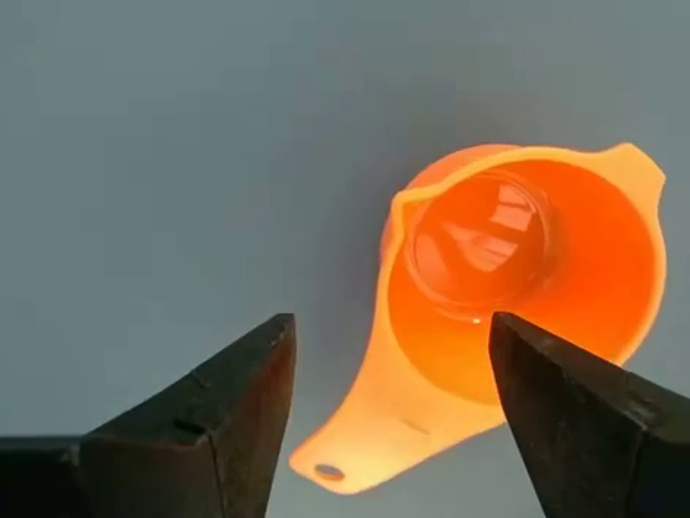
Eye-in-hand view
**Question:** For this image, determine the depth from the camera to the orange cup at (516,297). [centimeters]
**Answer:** 18.2 centimeters

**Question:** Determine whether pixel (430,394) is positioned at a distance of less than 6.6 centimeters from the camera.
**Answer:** No

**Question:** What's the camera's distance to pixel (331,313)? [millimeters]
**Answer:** 195 millimeters

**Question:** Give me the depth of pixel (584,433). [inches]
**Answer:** 2.8 inches

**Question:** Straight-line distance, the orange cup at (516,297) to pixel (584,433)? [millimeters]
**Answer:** 116 millimeters

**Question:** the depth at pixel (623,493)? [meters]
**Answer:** 0.062 meters

